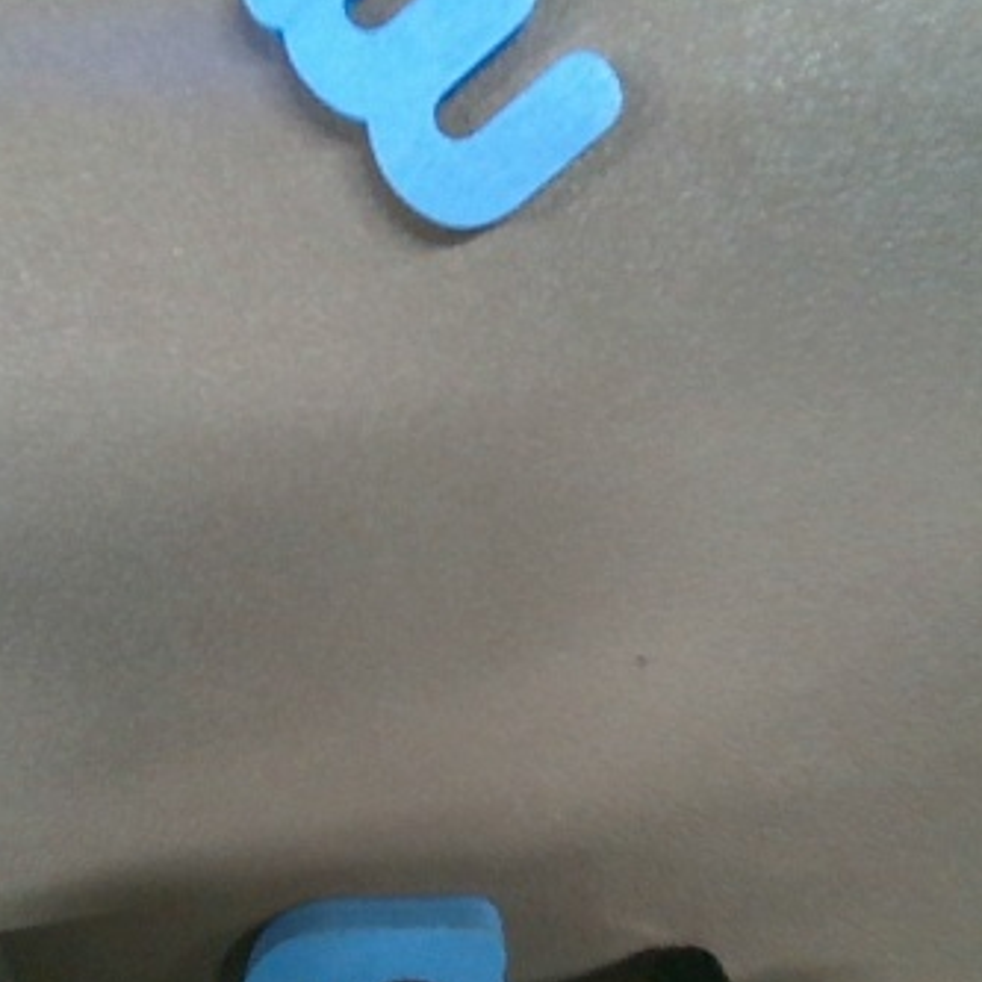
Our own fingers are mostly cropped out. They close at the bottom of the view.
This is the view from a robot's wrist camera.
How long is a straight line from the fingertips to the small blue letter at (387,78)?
11.9 cm.
